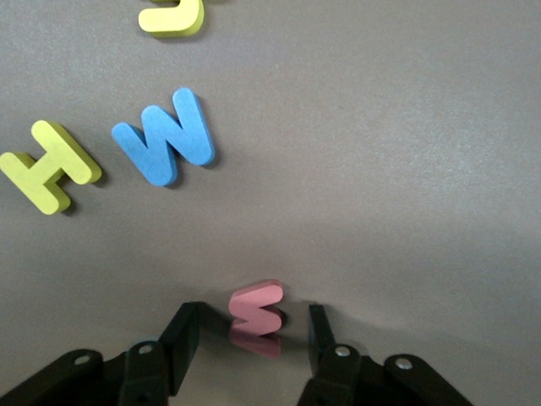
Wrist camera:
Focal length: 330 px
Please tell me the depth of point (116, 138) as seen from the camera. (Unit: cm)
13.6 centimeters
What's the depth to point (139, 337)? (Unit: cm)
15.7 centimeters
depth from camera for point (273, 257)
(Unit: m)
0.150 meters
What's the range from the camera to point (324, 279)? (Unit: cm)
15.2 centimeters
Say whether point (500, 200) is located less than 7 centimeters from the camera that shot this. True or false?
false
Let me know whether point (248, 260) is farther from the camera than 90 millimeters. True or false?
true
